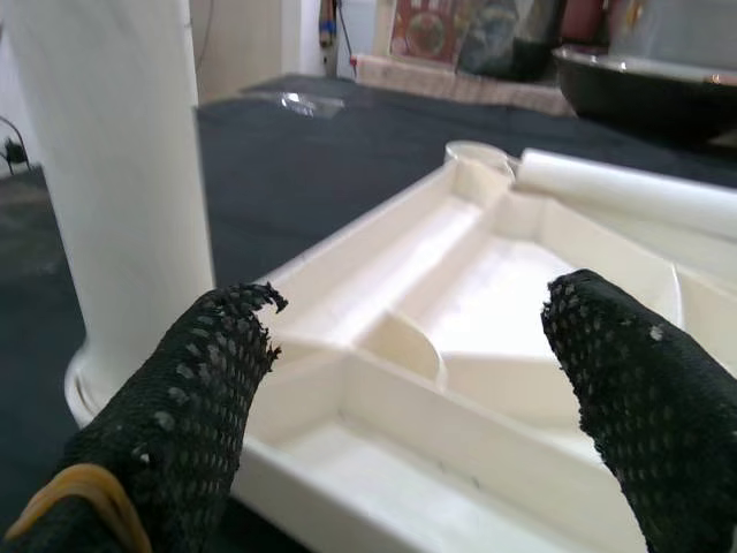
The surface at column 485, row 298 is more remote from the camera than the surface at column 25, row 494 by 0.112 metres.
Of the two, the surface at column 240, row 416 and the surface at column 408, row 297, the one nearest the camera is the surface at column 240, row 416.
Depth comparison of the surface at column 450, row 72 and the surface at column 347, row 441: the farther is the surface at column 450, row 72.
